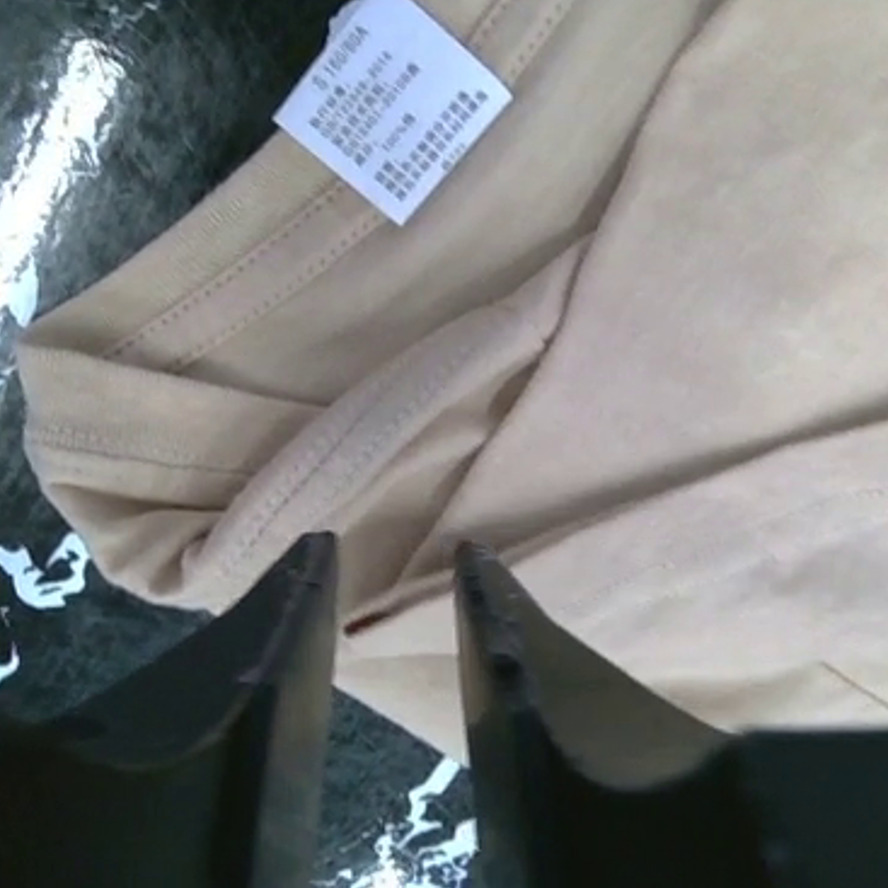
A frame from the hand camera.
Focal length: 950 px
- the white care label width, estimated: 0.031 m.
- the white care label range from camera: 0.168 m.
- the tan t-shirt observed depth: 0.204 m.
